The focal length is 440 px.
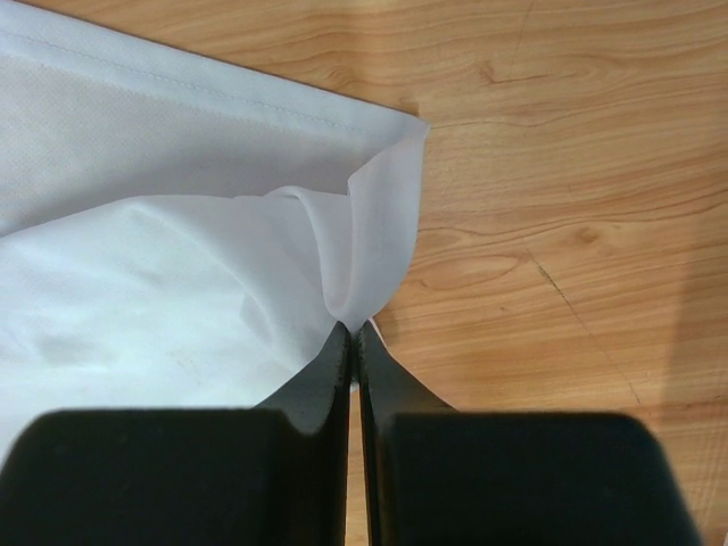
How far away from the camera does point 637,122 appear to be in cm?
16.8

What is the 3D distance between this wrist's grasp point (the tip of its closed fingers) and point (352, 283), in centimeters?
1.9

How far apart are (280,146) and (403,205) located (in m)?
0.054

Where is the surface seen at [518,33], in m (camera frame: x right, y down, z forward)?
(0.056, -0.084, 0.154)

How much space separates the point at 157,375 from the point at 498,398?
17.8 centimetres

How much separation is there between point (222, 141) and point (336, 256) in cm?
6.3

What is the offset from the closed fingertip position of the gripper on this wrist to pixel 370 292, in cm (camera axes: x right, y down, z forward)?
(0.5, -1.3, 0.6)

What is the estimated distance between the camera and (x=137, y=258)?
0.183 metres

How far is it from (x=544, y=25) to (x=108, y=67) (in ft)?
0.515

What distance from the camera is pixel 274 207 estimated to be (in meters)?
0.180

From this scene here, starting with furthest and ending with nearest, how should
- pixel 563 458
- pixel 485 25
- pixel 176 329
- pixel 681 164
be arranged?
pixel 176 329, pixel 681 164, pixel 485 25, pixel 563 458

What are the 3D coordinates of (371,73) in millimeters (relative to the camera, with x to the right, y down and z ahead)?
(5, -72, 160)

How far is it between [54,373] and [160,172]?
0.125 m

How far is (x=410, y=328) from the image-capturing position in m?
0.213

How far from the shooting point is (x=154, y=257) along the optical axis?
183 millimetres

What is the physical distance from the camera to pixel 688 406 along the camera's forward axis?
0.238 metres

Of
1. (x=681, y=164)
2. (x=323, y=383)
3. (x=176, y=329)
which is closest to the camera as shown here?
(x=323, y=383)

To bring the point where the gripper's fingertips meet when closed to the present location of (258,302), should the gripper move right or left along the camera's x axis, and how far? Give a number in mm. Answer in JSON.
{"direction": "left", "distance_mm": 41}

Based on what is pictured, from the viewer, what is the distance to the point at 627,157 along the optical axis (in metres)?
0.174

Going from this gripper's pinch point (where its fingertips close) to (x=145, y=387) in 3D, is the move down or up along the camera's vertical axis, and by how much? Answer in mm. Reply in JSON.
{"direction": "down", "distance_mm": 40}

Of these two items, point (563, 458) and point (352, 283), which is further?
point (352, 283)

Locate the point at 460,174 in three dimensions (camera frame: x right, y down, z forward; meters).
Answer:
(0.041, -0.039, 0.178)

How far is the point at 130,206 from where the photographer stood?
170 millimetres

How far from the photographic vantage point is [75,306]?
19.6 centimetres

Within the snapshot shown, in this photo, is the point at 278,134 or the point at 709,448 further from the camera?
the point at 709,448

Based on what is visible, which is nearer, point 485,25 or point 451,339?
point 485,25

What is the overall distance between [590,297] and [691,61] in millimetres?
101
